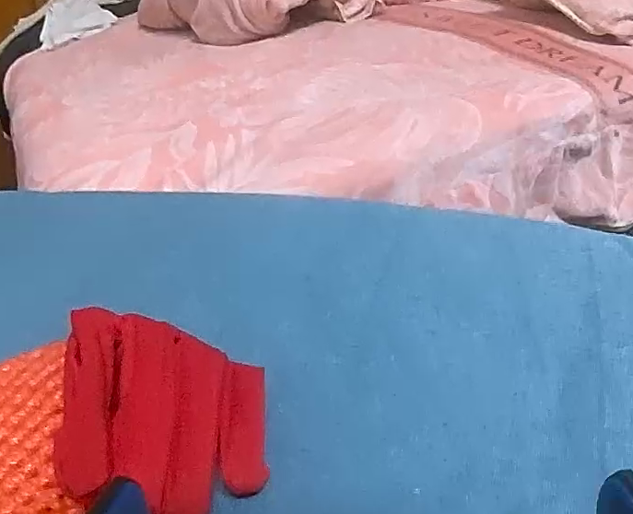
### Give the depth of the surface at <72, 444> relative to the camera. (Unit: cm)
15.6

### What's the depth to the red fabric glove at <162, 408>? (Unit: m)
0.168

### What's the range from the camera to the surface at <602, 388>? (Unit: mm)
185

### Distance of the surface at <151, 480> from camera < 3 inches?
no

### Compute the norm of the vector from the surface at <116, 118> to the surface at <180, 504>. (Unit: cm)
56.8

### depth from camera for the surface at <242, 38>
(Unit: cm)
84.9

